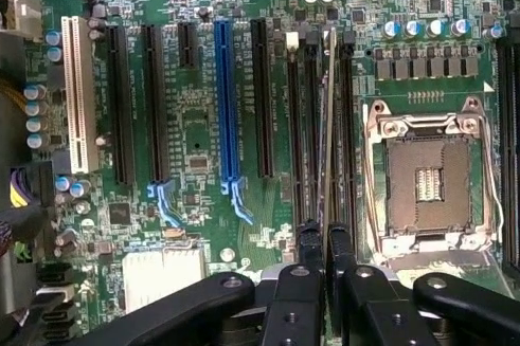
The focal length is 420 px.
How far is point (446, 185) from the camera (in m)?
0.25
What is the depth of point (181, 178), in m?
0.24
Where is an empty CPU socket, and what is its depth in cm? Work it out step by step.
Pixel: (427, 181)
Opposite edges: (427, 138), (429, 234)
Size in pixels = √((429 − 427)² + (234 − 138)²) = 96 px
Real size ≈ 5.8 cm
Depth = focal length × real size ÷ size in pixels = 420 × 5.8 ÷ 96 = 25.4 cm
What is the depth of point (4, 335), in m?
0.23
